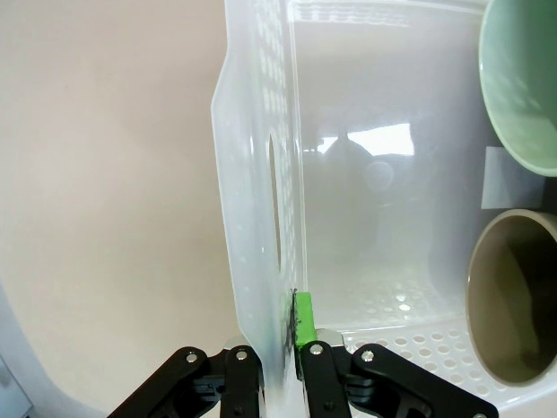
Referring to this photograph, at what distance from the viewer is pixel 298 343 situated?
110mm

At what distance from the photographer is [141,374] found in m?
0.287

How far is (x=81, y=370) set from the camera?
315 millimetres

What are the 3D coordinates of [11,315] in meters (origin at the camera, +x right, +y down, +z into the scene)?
(-0.370, 0.145, 0.322)

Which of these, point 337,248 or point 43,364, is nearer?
point 337,248

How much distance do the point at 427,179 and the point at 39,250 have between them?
0.352 meters

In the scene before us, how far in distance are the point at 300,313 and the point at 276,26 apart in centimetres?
14.9

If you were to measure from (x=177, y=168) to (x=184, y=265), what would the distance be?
72 mm

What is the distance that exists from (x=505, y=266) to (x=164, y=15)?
0.904 feet

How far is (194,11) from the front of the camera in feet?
0.561

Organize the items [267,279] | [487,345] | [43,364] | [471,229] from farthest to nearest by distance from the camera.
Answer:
[43,364]
[471,229]
[487,345]
[267,279]

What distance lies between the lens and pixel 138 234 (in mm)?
230

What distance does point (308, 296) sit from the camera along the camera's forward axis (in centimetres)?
13.7

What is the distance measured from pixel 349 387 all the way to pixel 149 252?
0.187 meters

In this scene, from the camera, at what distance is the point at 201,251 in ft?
0.735

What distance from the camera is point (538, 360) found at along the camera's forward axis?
132 mm

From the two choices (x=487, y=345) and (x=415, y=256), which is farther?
(x=415, y=256)

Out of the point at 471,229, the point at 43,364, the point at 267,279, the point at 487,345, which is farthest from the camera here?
the point at 43,364

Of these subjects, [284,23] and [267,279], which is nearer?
[267,279]

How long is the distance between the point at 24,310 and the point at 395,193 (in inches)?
17.02

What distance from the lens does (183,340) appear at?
25.6 cm

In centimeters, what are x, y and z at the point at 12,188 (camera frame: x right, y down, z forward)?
(-26.6, -2.2, 24.7)

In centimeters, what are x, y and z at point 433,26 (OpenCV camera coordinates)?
(9.9, -11.7, 16.8)
